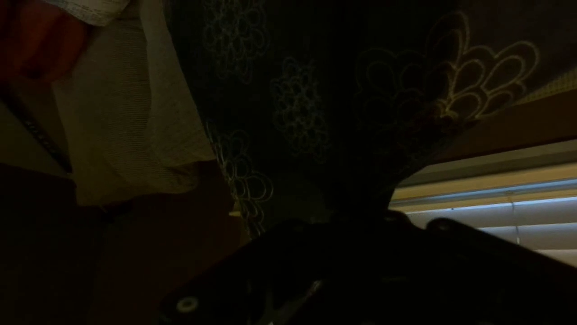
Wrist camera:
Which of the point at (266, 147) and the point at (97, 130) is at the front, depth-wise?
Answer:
the point at (266, 147)
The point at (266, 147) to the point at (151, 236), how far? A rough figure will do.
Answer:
129 centimetres
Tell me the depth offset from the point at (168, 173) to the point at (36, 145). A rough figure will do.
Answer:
28 centimetres
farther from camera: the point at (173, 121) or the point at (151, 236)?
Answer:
the point at (151, 236)
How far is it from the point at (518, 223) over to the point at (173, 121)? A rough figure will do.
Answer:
72 centimetres
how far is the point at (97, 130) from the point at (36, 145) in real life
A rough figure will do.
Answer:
39 centimetres
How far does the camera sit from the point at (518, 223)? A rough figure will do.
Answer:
65 centimetres
